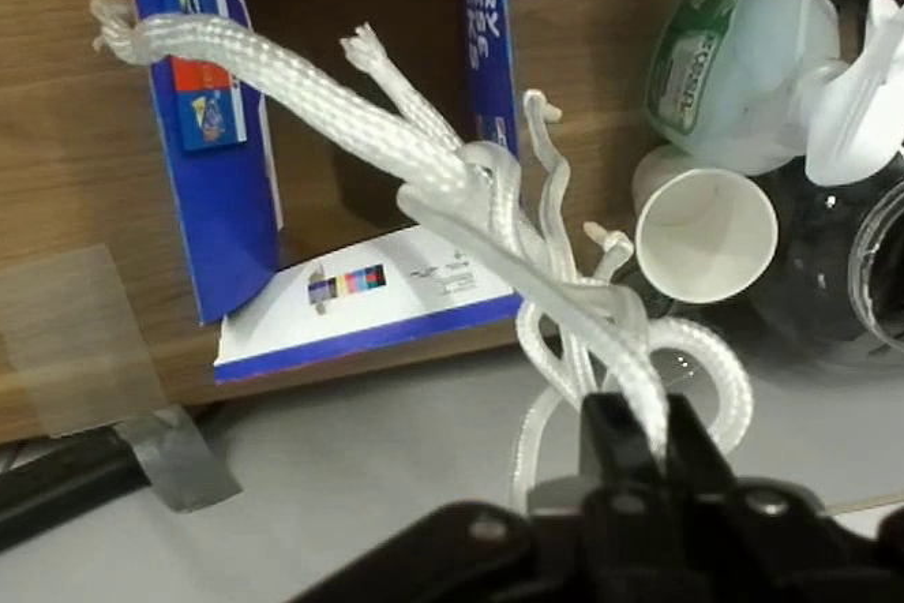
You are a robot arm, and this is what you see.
(1) What's the actual width across the paper cup? A rough figure will do.
Solution: ~0.10 m
(2) So how far is the spray bottle @ (741, 74) from the paper cup @ (705, 238)? A rough figure will do.
Solution: ~0.12 m
